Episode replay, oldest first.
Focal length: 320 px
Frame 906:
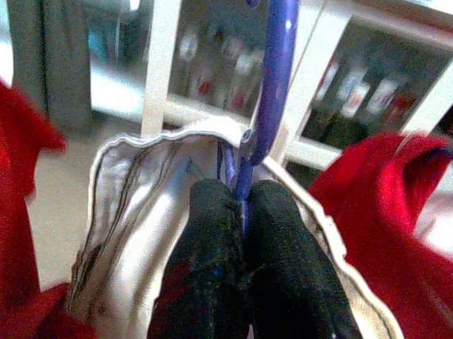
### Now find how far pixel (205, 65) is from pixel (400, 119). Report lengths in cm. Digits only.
50

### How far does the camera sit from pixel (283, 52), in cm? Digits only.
6

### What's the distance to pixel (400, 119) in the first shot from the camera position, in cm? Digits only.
80

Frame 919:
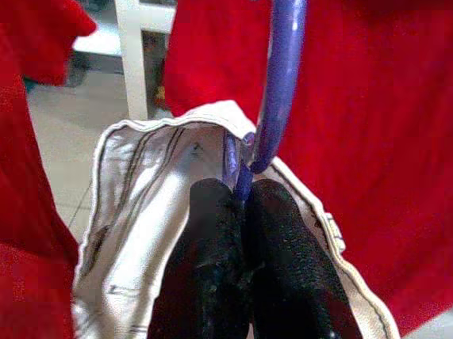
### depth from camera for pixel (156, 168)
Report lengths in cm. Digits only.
14

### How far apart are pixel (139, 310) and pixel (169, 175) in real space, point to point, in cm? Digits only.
7

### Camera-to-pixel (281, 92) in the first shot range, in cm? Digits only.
6

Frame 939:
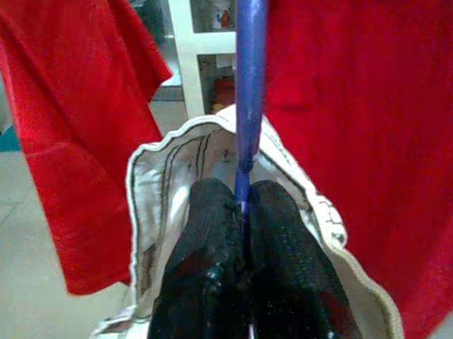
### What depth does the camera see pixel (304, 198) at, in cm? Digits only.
10

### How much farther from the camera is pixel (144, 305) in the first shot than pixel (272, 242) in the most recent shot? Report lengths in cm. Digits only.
9

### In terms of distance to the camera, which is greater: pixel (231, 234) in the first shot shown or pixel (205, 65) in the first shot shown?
pixel (205, 65) in the first shot shown

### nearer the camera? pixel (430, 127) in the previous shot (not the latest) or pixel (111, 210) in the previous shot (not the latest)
pixel (111, 210) in the previous shot (not the latest)

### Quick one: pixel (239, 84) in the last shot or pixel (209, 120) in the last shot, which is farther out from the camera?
pixel (209, 120) in the last shot

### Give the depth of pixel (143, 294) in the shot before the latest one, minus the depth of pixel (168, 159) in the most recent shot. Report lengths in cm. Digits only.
2

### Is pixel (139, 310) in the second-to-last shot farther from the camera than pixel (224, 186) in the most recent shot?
yep

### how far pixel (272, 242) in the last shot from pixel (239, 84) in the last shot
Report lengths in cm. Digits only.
4

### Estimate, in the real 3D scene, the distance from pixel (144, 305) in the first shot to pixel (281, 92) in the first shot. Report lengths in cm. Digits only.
14

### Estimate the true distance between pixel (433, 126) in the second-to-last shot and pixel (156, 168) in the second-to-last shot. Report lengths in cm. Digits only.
20

